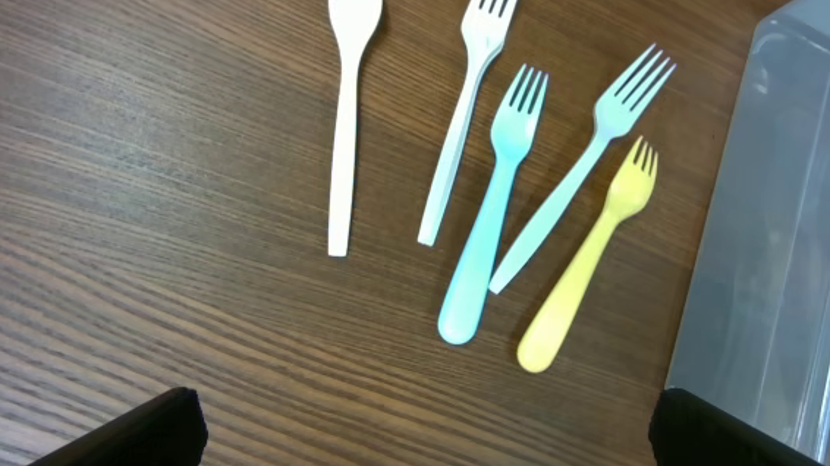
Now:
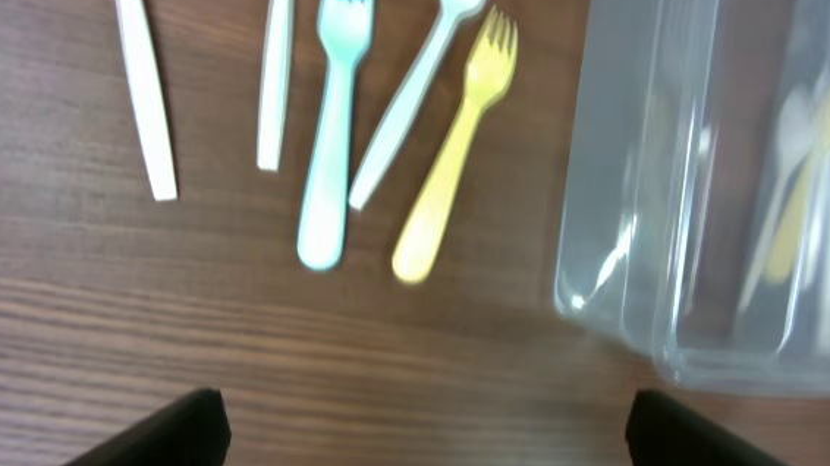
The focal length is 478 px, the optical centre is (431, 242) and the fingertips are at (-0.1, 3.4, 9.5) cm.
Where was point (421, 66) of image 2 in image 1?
[572, 177]
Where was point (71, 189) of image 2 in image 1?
[262, 233]
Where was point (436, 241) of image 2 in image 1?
[561, 337]
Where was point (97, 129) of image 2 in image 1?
[295, 186]
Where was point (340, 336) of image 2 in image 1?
[456, 411]
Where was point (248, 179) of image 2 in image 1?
[407, 250]
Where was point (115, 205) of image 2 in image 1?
[293, 253]
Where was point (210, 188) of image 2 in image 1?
[374, 252]
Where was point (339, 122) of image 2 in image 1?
[496, 215]
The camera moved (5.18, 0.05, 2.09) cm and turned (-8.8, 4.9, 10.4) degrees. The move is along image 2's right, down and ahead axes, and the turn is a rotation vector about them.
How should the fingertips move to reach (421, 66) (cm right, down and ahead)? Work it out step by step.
Same point in image 1: (572, 177)
Lens distortion: small
Corrected for the turn = (572, 177) rotated by (8.8, -4.9, -10.4) degrees = (512, 81)
Shift in x = 512 - 421 = 91 px
Pixels from centre = 512 - 431 = 81 px
Depth = (focal length * move right - pixels from centre * move ahead) / shift = (478 * 5.18 - 81 * 2.09) / 91 = (2476.04 - 169.29) / 91 = 2306.75 / 91 = 25.3 cm
Right of the camera = (x - centre x) * depth / focal length = (421 - 431) * 25.3 / 478 = -0.5 cm
Down from the camera = (y - centre y) * depth / focal length = (66 - 242) * 25.3 / 478 = -9.3 cm
Offset = (right, down, depth) - fingertips = (-0.5, -9.3, 25.3) - (-0.1, 3.4, 9.5) = (-0.4, -12.7, 15.8) cm
Between the fingers? no
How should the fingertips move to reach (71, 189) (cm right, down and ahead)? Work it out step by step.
Same point in image 1: (262, 233)
Lens distortion: small
Corrected for the turn = (262, 233) rotated by (8.8, -4.9, -10.4) degrees = (207, 194)
Shift in x = 207 - 71 = 136 px
Pixels from centre = 207 - 431 = -224 px
Depth = (focal length * move right - pixels from centre * move ahead) / shift = (478 * 5.18 - (-224) * 2.09) / 136 = (2476.04 - (-468.16)) / 136 = 2944.2 / 136 = 21.6 cm
Right of the camera ~ -16.5 cm
Down from the camera ~ -2.4 cm
Offset = (right, down, depth) - fingertips = (-16.5, -2.4, 21.6) - (-0.1, 3.4, 9.5) = (-16.4, -5.8, 12.1) cm
Between the fingers? no
